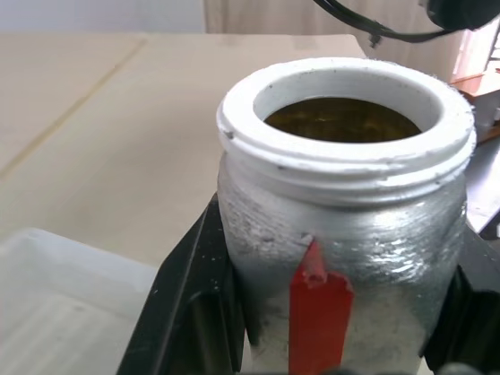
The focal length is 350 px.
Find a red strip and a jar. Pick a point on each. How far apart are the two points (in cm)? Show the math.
Red strip: at (325, 341), depth ≈ 6.0 cm
Jar: at (381, 204), depth ≈ 5.1 cm
Offset in the image plane ≈ 2.6 cm
Depth offset = 6.0 − 5.1 = 0.9 cm
Total distance = √(offset in the image plane² + depth offset²) = √(2.6² + 0.9²) = 2.8 cm
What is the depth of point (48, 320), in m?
0.203
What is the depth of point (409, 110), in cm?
6.6
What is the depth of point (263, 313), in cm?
6.4
